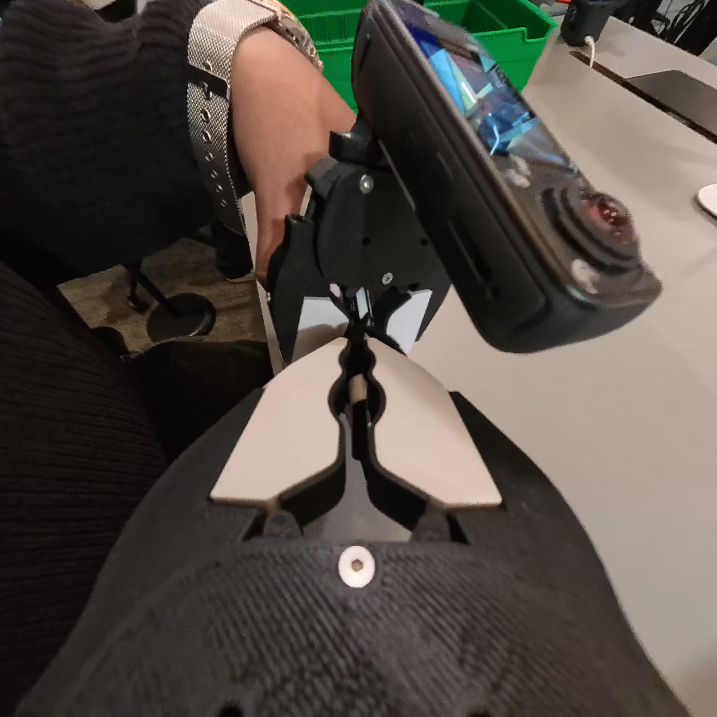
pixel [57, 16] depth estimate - 5.5 in.
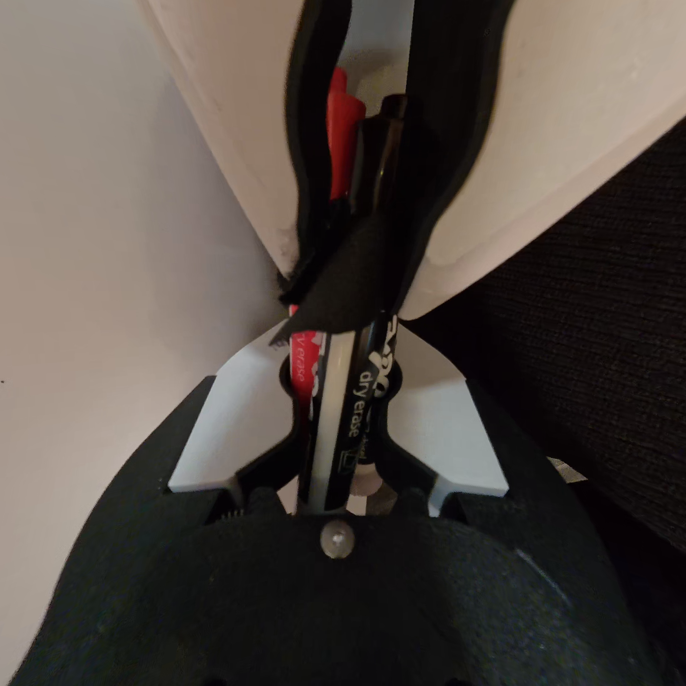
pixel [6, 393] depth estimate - 4.5 in.
